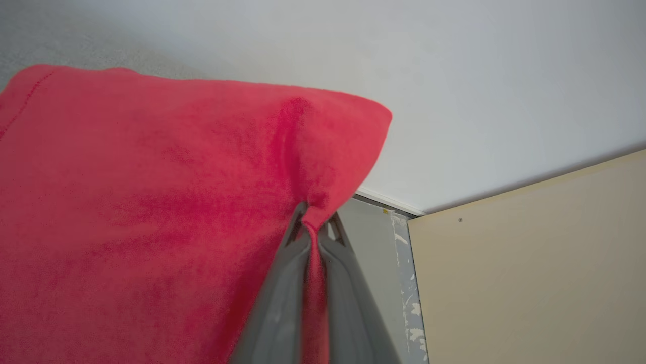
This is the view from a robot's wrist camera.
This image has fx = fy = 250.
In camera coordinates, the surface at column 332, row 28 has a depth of 33.1 cm.
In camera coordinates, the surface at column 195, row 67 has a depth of 38.6 cm.
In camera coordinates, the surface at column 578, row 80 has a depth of 34.8 cm.
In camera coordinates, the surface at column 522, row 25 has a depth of 29.6 cm.
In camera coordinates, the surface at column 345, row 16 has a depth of 31.6 cm.
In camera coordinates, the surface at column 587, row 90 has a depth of 35.9 cm.
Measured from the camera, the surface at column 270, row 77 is 39.9 cm away.
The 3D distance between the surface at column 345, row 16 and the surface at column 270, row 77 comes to 14.5 cm.
